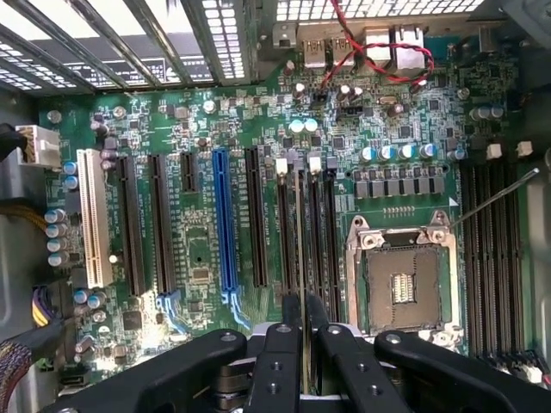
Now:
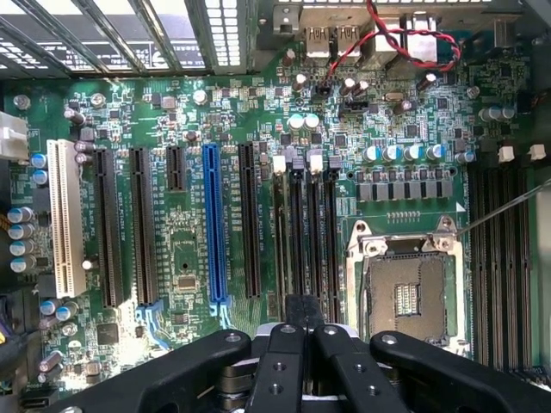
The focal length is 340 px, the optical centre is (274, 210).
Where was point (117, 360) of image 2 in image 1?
[141, 343]
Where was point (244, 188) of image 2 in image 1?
[250, 188]
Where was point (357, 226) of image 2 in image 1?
[355, 221]
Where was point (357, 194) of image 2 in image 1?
[355, 191]
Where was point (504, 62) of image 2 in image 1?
[494, 63]
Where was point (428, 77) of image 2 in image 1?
[418, 81]
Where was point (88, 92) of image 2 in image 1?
[110, 105]
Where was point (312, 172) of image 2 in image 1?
[312, 172]
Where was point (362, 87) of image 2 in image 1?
[357, 92]
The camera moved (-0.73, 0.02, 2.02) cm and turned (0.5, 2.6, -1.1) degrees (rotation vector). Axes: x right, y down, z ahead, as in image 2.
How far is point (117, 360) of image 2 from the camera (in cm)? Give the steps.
Same point in image 1: (141, 343)
Lens distortion: small
Without the rotation = (141, 343) rotated by (-0.5, -2.6, 1.1) degrees = (120, 346)
Shift in y = 346 - 360 = -14 px
Pixels from centre = 346 - 210 = 136 px
Depth = (focal length * move down - pixels from centre * move ahead) / shift = (340 * 0.02 - 136 * 2.02) / (-14) = (6.8 - 274.72) / (-14) = -267.92 / (-14) = 19.1 cm
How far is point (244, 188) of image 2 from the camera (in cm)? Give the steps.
Same point in image 1: (250, 188)
Lens distortion: small
Without the rotation = (250, 188) rotated by (-0.5, -2.6, 1.1) degrees = (235, 190)
Shift in x = 235 - 244 = -9 px, too small to triangulate
Depth ~ 20.1 cm
